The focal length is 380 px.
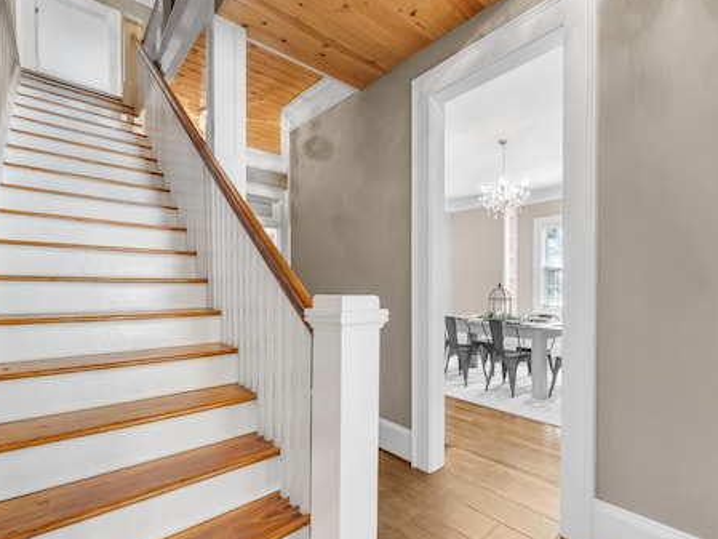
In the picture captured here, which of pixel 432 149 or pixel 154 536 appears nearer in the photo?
pixel 154 536

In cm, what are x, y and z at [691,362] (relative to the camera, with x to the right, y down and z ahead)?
(132, 37, 139)

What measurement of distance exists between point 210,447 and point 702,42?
101 inches

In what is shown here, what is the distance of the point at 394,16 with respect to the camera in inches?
90.1

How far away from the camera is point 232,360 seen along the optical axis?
2036 mm

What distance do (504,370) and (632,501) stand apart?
2.93m

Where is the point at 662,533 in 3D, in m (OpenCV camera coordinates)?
(1.25, 1.08, 1.44)

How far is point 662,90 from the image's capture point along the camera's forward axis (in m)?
1.49

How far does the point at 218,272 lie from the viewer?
2.30 metres

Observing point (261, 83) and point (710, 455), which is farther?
point (261, 83)

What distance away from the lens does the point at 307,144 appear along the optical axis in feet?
12.4

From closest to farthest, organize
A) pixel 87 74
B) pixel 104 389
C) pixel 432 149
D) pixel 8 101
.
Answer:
pixel 104 389
pixel 432 149
pixel 8 101
pixel 87 74

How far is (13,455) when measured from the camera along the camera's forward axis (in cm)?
136

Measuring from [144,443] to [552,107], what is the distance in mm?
4141

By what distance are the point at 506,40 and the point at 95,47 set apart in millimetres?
5754

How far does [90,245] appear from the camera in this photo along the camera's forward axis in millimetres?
2384

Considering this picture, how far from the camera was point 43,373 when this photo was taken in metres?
1.62

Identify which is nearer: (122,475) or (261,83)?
(122,475)

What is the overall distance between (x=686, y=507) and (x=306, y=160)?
362 cm

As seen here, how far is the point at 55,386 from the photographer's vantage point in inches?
64.8

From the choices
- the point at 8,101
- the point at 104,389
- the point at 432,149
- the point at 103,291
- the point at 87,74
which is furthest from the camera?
the point at 87,74

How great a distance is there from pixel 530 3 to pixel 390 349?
2260 mm

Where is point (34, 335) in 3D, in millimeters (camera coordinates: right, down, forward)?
(-1426, 296, 1837)
